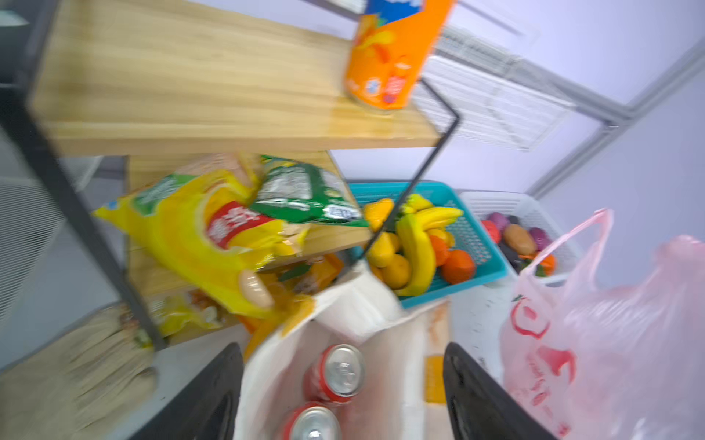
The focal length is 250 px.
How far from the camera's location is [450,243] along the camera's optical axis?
0.632 metres

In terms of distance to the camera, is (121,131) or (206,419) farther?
(121,131)

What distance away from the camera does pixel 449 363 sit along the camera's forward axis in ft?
0.294

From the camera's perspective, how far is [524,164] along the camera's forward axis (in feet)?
2.380

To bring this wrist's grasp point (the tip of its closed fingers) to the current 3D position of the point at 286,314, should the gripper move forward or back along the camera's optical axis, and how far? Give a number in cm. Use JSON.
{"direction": "forward", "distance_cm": 13.2}

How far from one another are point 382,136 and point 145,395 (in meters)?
0.416

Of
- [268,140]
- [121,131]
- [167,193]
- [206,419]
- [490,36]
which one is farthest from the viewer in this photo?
[490,36]

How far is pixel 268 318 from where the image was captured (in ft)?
0.771

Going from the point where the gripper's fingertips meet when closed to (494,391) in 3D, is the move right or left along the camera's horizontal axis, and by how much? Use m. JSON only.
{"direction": "right", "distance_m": 0.042}

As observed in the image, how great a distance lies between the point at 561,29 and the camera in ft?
1.453

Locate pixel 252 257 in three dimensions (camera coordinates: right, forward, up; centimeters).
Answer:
(-8.3, 21.8, -3.4)

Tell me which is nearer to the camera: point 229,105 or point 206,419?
point 206,419

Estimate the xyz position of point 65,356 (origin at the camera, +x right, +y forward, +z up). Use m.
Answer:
(-0.355, 0.312, -0.166)

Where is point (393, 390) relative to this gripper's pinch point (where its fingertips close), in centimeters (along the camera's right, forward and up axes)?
(5.5, 19.0, -13.6)

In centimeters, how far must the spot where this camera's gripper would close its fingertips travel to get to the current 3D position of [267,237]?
16.2

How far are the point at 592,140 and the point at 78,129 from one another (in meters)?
0.997

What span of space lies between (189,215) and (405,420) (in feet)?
0.926

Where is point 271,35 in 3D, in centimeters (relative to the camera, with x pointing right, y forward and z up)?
(-7.7, 25.5, 17.6)

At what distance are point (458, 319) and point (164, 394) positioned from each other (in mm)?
544

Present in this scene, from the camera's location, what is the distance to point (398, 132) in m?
0.226

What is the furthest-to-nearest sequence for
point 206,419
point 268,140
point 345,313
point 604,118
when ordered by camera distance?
1. point 604,118
2. point 345,313
3. point 268,140
4. point 206,419

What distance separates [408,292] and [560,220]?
2.021 feet

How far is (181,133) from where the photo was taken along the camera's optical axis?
0.140 meters

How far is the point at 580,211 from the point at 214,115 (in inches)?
37.19

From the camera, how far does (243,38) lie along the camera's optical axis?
9.11 inches

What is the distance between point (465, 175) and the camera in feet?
2.339

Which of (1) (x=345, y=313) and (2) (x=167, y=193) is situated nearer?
(2) (x=167, y=193)
